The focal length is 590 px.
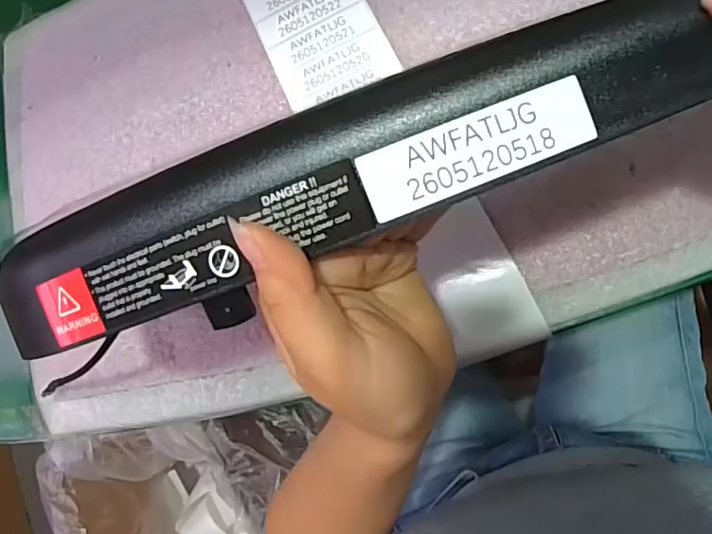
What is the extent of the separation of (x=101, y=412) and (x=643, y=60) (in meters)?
0.392

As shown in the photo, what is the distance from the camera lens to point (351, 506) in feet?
0.824

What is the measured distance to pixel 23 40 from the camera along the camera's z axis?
0.435 m

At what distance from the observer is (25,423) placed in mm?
402

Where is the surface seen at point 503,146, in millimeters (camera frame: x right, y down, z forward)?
(43, -35, 164)

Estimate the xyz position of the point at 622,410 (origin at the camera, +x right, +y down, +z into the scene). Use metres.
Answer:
(0.248, 0.147, 0.514)

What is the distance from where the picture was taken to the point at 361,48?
360 millimetres

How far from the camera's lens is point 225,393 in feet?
1.184

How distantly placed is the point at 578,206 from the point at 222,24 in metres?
0.268

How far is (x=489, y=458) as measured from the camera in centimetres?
49.7

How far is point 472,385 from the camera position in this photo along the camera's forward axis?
1.865ft

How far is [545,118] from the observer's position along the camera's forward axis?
0.161 metres

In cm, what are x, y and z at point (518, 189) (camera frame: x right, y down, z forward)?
(9.1, -4.3, 31.9)

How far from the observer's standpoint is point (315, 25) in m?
0.365
